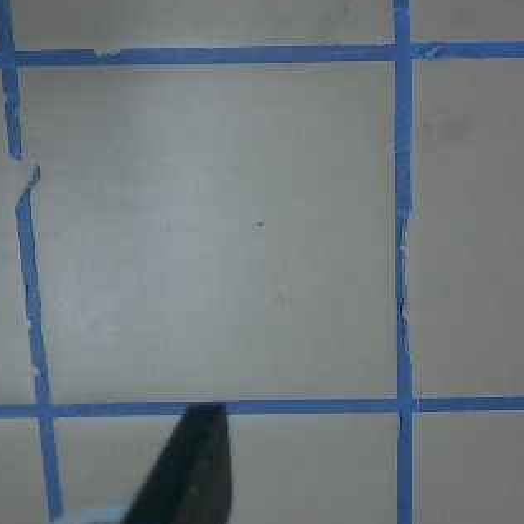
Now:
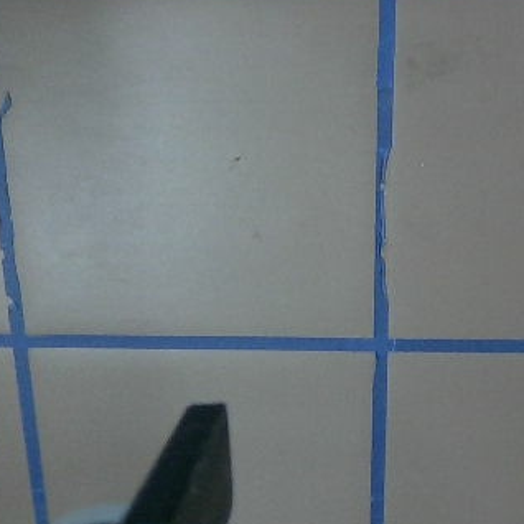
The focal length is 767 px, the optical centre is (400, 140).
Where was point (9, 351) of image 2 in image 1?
[34, 422]
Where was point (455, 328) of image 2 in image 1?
[477, 387]
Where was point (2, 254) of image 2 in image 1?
[29, 324]
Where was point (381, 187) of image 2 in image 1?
[401, 248]
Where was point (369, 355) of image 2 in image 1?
[393, 416]
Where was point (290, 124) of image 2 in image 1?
[312, 189]
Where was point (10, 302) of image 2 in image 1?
[36, 372]
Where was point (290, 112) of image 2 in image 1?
[311, 178]
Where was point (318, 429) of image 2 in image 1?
[343, 493]
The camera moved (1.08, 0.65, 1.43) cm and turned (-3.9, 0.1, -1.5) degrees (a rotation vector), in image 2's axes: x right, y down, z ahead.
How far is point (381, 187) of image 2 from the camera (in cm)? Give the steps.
In image 1: (401, 248)
Lens distortion: small
Without the rotation = (401, 248) rotated by (3.9, -0.1, 1.5) degrees = (398, 195)
Parallax in x = 398 - 381 = 17 px
Pixels from centre = 398 - 400 = -2 px
Depth = (focal length * move right - pixels from centre * move ahead) / parallax = (767 * 1.08 - (-2) * 1.43) / 17 = (828.36 - (-2.86)) / 17 = 831.22 / 17 = 48.9 cm
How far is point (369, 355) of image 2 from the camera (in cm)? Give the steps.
In image 1: (393, 416)
Lens distortion: small
Without the rotation = (393, 416) rotated by (3.9, -0.1, 1.5) degrees = (385, 358)
Parallax in x = 385 - 369 = 16 px
Pixels from centre = 385 - 400 = -15 px
Depth = (focal length * move right - pixels from centre * move ahead) / parallax = (767 * 1.08 - (-15) * 1.43) / 16 = (828.36 - (-21.45)) / 16 = 849.81 / 16 = 53.1 cm
